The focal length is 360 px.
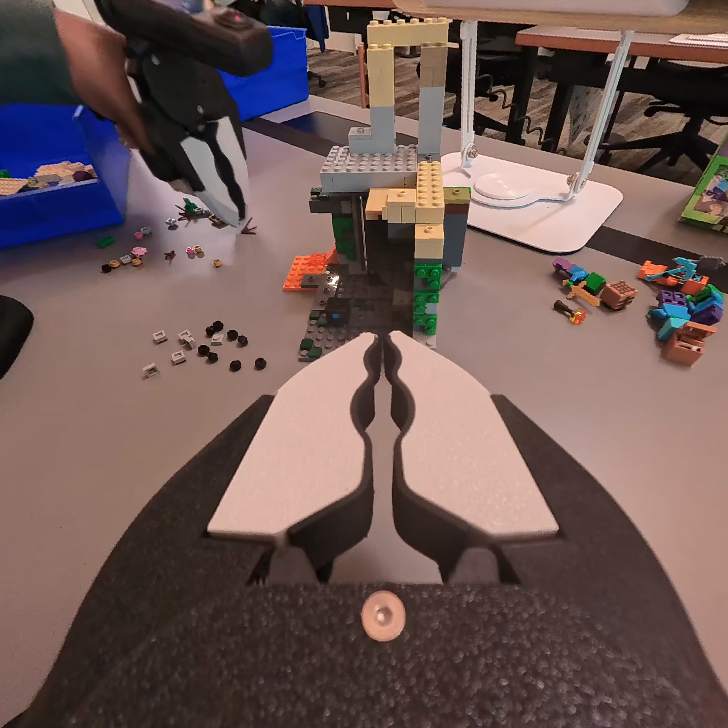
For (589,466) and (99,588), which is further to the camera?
(589,466)

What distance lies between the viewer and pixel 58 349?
0.292m

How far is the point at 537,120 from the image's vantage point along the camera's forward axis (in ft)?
8.457

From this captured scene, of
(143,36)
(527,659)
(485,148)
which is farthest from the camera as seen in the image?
(485,148)

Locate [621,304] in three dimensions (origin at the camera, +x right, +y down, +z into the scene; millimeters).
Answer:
(197, -45, 267)

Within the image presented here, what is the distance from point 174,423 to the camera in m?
0.238

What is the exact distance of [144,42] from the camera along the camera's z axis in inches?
10.60

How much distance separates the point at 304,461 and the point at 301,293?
25.4 cm

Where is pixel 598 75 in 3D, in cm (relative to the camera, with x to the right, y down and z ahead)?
(83.4, -102.4, 123.9)

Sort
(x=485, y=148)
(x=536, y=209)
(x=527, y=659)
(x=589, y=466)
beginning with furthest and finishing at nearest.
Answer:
(x=485, y=148), (x=536, y=209), (x=589, y=466), (x=527, y=659)

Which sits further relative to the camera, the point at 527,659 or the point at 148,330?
the point at 148,330

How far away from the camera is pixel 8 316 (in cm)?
30.1

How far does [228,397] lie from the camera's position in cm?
24.8

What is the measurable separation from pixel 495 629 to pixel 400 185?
248 millimetres

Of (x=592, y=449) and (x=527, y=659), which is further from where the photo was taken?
(x=592, y=449)

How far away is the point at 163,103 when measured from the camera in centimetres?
28.9

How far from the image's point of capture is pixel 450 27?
146.0 cm

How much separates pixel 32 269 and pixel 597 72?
1718mm

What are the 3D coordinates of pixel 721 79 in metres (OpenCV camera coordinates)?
(1.130, -0.897, 1.079)

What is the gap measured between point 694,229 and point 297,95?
693 mm

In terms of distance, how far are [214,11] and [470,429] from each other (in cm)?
32.8

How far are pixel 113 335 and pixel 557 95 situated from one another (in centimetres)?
199.0

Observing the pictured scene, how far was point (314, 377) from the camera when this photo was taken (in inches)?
4.05
